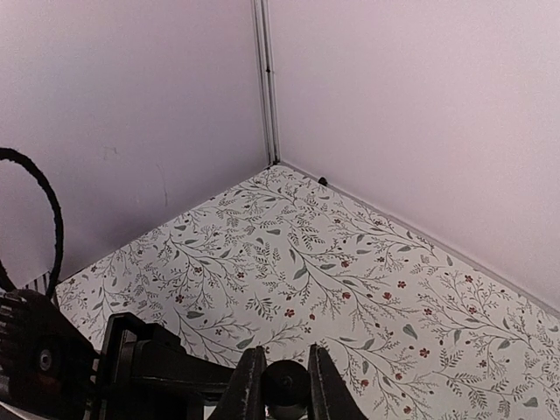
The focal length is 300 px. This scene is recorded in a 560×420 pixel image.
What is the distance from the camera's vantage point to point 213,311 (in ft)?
1.628

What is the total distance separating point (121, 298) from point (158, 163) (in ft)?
1.106

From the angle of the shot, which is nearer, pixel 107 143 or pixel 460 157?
pixel 460 157

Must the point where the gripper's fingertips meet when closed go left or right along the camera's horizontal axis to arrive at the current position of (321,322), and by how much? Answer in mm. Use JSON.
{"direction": "right", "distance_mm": 65}

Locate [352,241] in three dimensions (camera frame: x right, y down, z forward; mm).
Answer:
(148, 68, 608)

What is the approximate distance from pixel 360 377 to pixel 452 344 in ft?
0.550

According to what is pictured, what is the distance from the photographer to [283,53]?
69.7cm

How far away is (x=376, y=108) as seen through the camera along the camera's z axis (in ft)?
1.896

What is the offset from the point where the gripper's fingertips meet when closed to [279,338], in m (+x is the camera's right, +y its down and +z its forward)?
(-0.004, 0.156, 0.354)

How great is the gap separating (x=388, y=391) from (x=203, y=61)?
76.6 cm

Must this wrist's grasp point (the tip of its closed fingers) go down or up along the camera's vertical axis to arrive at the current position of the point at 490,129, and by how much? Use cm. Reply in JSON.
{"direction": "up", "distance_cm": 18.7}

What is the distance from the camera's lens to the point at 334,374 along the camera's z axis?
2.83 inches

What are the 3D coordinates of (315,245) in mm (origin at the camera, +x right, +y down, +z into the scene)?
(70, 76, 608)

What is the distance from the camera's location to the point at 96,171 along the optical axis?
582 millimetres

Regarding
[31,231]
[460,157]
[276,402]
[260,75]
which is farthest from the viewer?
[260,75]

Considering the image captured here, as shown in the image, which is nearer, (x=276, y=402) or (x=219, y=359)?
(x=276, y=402)

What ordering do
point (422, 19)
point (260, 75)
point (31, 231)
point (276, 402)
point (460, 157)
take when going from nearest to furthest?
point (276, 402)
point (422, 19)
point (460, 157)
point (31, 231)
point (260, 75)

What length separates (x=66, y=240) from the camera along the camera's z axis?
58.0 centimetres

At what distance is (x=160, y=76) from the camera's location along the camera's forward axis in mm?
592

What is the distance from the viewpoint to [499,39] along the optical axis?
32.5 cm

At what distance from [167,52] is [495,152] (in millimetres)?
697

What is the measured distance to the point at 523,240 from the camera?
0.431m

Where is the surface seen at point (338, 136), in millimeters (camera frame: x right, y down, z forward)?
(138, -173, 700)

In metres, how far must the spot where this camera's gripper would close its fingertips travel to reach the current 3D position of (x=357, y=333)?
0.398

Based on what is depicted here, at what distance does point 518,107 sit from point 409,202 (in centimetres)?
32.1

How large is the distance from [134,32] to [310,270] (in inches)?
24.17

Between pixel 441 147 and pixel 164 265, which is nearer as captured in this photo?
pixel 441 147
